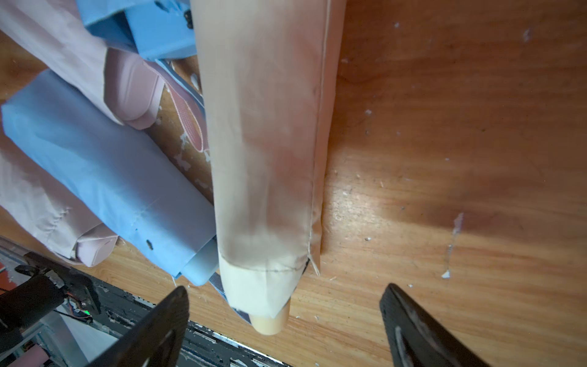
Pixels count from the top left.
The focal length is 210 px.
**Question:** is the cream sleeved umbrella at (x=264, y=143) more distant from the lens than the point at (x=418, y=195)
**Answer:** No

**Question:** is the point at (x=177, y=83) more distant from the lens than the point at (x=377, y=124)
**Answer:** Yes

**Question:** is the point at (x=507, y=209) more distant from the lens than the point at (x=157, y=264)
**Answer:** No

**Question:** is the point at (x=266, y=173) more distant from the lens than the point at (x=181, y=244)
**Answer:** No

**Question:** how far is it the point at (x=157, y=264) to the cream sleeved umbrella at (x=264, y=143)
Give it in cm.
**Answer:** 11.8cm

